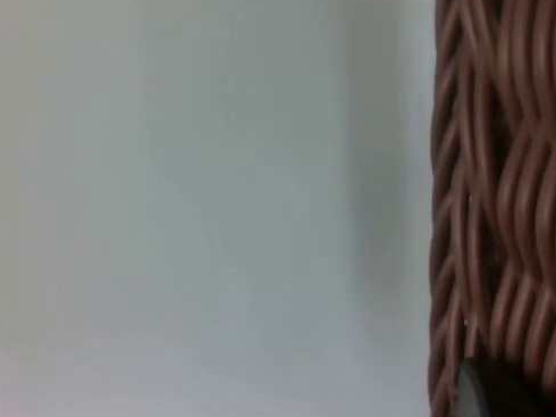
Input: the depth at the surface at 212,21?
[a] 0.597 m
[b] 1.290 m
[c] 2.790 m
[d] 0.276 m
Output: d
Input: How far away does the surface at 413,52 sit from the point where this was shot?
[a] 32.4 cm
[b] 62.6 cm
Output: a
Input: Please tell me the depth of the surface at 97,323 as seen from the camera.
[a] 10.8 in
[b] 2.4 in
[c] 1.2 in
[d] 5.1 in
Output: a
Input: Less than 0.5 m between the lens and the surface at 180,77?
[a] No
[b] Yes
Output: b
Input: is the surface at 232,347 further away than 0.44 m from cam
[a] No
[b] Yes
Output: a
